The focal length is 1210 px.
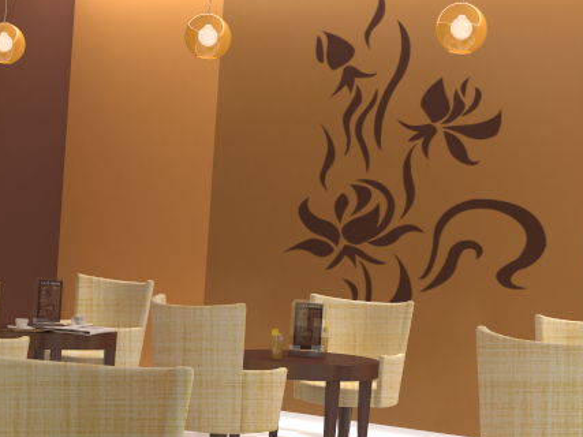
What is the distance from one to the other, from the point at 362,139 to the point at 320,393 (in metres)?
2.07

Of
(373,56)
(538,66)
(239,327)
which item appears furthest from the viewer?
(373,56)

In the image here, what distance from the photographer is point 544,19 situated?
26.4 ft

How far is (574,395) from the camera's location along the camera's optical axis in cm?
501

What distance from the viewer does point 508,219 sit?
8102 millimetres

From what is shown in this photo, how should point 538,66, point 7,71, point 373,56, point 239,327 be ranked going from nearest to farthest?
point 239,327 < point 538,66 < point 373,56 < point 7,71

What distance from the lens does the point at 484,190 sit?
8213 millimetres

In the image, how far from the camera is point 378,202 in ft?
28.4

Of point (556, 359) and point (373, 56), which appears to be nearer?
point (556, 359)

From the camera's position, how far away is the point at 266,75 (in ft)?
30.3

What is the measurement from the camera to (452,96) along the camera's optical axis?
8.38 m

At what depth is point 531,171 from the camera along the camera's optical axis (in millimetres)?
8037

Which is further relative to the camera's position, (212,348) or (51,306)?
(51,306)

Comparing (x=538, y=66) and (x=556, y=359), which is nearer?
(x=556, y=359)

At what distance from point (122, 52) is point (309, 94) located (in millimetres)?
1845

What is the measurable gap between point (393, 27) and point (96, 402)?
6.01m

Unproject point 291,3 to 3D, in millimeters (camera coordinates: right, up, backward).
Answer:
(6, 1609, -9157)

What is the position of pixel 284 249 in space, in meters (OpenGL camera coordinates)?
(-0.05, -0.23, -9.07)

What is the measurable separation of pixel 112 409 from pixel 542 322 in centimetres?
436

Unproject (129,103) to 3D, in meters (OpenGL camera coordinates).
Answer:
(-1.30, 0.93, -9.95)

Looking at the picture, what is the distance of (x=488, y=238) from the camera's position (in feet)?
26.8

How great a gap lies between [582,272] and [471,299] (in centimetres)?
81

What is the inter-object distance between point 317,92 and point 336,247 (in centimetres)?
116
